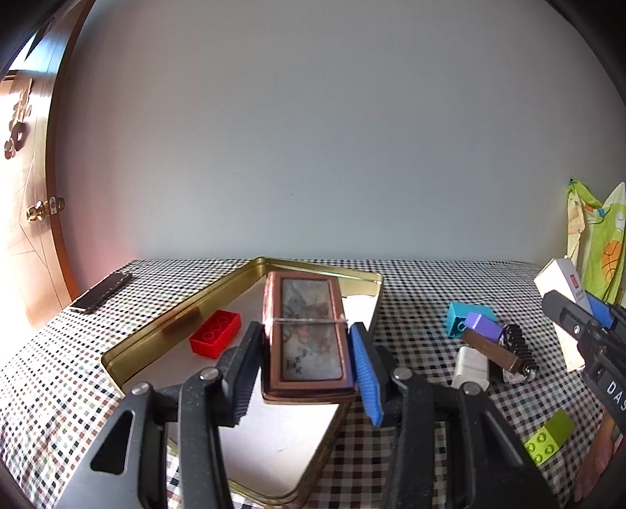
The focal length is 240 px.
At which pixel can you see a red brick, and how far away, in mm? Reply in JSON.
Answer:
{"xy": [214, 333], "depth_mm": 206}

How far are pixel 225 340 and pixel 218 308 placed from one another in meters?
0.072

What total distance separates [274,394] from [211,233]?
43.9 centimetres

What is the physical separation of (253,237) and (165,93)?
15.53 inches

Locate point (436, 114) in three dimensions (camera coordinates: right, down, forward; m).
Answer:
(0.256, -0.300, 0.349)

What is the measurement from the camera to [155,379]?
16.2 centimetres

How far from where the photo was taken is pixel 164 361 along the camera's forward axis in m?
0.183

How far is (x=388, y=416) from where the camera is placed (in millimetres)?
61

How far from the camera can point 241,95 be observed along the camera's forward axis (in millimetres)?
353

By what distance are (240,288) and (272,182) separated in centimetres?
21.8

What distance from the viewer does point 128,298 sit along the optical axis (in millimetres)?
311

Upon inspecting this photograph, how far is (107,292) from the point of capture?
0.310 m

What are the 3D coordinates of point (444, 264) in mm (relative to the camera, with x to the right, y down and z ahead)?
(289, -2, 440)

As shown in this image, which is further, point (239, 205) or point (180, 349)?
point (239, 205)

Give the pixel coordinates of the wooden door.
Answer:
(23, 235)

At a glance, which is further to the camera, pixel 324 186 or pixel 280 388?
pixel 324 186

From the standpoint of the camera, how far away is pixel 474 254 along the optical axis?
0.441 meters

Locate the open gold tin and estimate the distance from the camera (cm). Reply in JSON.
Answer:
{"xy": [164, 329], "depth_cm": 19.9}

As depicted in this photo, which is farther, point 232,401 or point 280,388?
point 280,388

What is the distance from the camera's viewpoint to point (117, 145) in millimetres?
392
